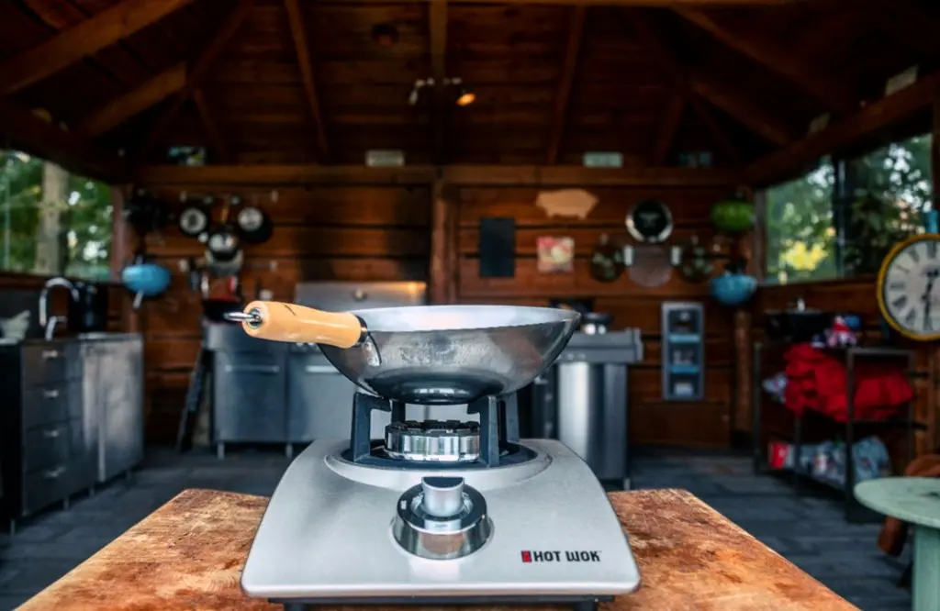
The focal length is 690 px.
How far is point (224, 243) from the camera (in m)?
5.60
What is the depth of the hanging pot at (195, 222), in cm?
566.4
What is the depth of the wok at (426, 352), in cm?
65.7
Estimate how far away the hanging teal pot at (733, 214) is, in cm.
550.8
